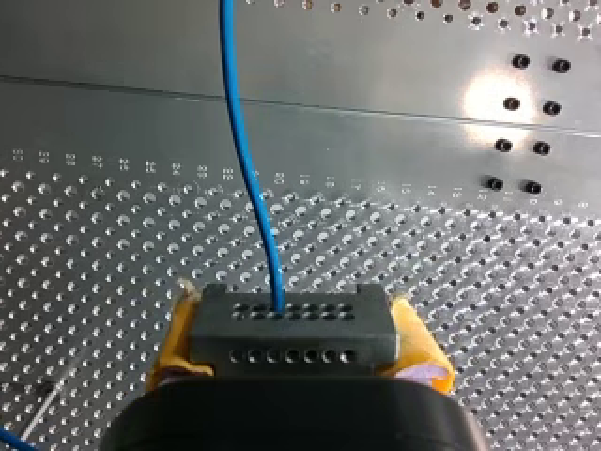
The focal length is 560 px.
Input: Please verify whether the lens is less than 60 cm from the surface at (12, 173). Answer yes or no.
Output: yes
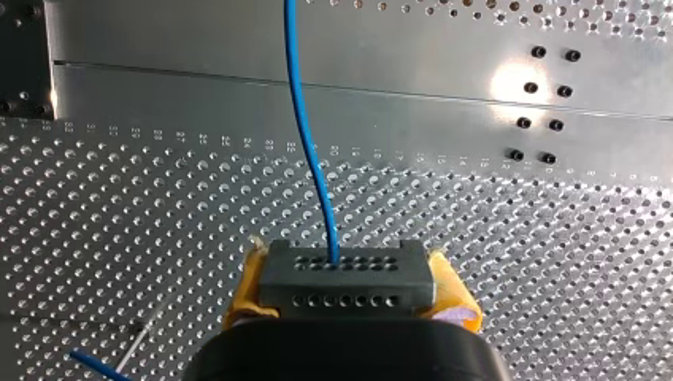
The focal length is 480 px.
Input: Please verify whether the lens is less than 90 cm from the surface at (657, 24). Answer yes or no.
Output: yes
